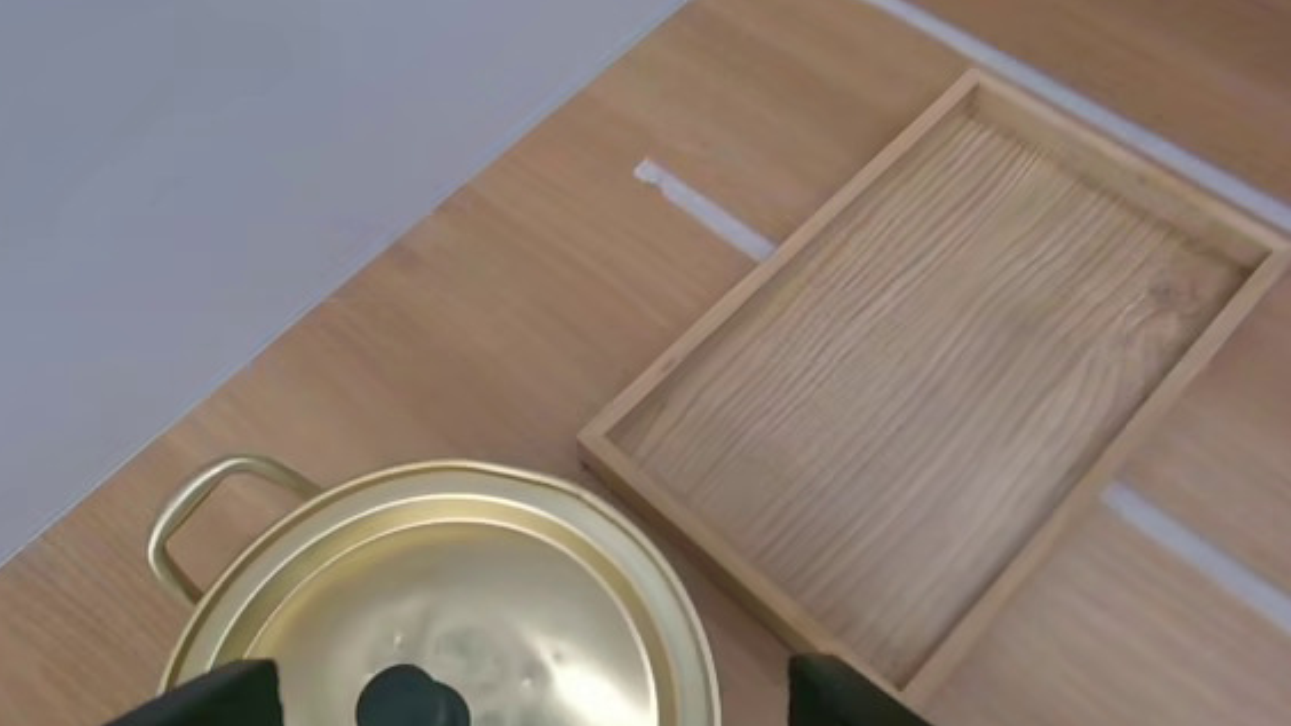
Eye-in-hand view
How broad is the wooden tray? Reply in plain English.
The physical width of the wooden tray comes out to 15.6 cm.
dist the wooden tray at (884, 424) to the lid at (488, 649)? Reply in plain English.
The lid at (488, 649) lies at a distance from the wooden tray at (884, 424) of about 18.5 cm.
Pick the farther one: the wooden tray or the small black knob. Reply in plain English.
Between the small black knob and the wooden tray, the one that lies farther from the camera is the wooden tray.
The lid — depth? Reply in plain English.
The lid is at a depth of 26.4 cm.
